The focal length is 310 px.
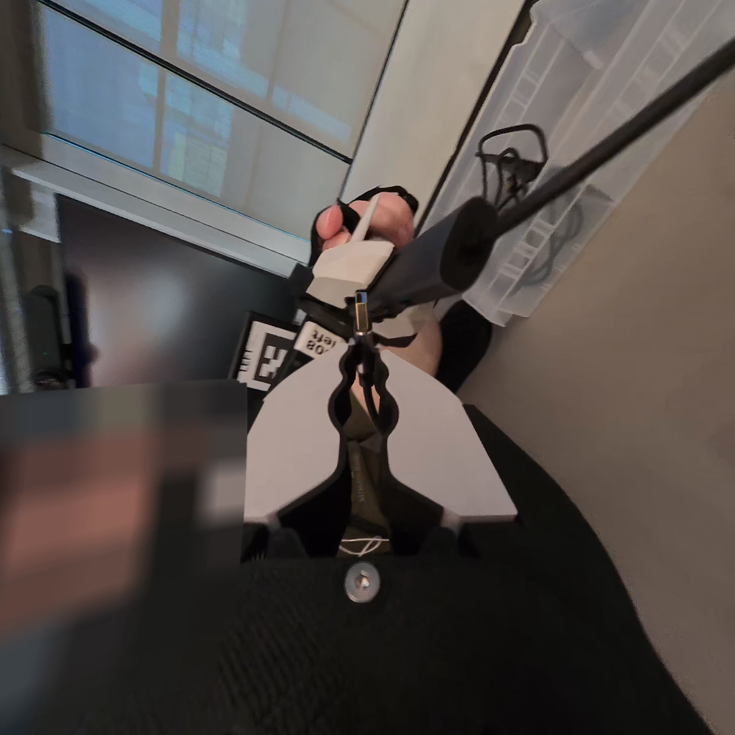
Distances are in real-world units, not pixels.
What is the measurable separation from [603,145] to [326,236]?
0.454 feet

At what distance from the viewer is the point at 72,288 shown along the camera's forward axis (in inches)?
52.56

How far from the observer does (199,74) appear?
2.12 m

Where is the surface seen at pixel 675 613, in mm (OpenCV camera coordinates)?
(193, 154, 194)

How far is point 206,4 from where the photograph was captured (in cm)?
194.9

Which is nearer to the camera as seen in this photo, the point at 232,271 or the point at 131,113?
the point at 232,271

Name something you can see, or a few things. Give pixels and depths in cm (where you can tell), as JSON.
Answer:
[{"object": "thin black USB cable", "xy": [371, 401]}, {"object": "clear plastic bin", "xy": [602, 193]}, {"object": "metal plug", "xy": [361, 314], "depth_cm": 13.2}]

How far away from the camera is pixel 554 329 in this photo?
1.090 ft

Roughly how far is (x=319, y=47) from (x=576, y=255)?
9.143 ft

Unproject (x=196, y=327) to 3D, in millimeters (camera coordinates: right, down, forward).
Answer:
(-826, -193, 1490)

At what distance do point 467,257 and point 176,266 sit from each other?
154.8 centimetres

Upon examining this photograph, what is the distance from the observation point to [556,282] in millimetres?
346

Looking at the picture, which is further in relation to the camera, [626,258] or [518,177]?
[518,177]

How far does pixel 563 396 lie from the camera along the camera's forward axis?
302mm

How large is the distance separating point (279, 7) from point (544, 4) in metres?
2.65

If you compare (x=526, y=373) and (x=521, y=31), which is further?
(x=521, y=31)

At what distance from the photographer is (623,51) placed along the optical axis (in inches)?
8.87

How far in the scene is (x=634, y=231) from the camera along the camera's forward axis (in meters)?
0.28
